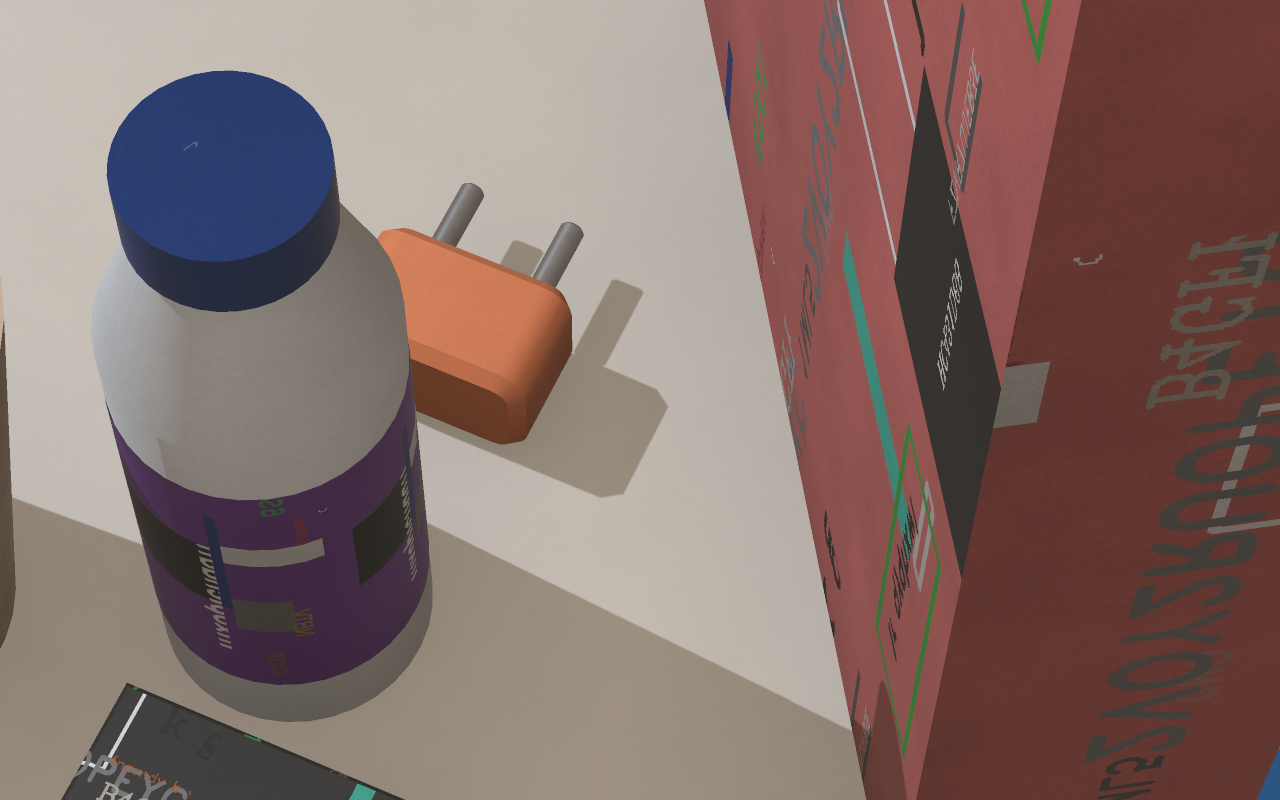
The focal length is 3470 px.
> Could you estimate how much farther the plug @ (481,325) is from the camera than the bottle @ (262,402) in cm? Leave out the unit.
9.7
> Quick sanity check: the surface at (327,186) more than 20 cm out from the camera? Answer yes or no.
yes
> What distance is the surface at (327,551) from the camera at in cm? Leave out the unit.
51.4
